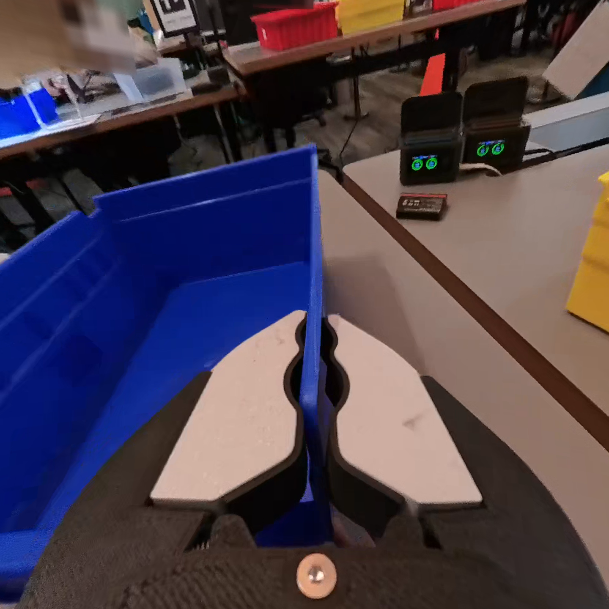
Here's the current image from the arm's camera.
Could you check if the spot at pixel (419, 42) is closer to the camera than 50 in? no
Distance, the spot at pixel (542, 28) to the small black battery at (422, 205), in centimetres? 537.6 cm
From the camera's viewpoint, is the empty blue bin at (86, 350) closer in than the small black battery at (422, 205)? yes
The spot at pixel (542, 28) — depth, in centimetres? 409.1 cm
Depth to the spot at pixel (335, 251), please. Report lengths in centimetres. 38.1 cm
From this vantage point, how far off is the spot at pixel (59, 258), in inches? 10.7 in
